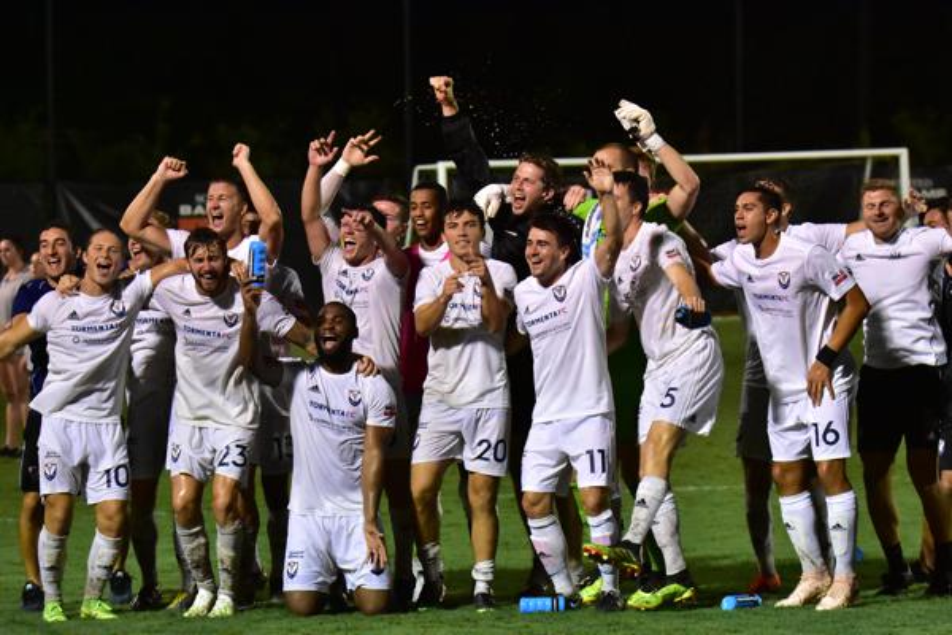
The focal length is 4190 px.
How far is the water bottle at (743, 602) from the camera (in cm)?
1970.9
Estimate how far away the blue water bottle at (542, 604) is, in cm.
1952.3
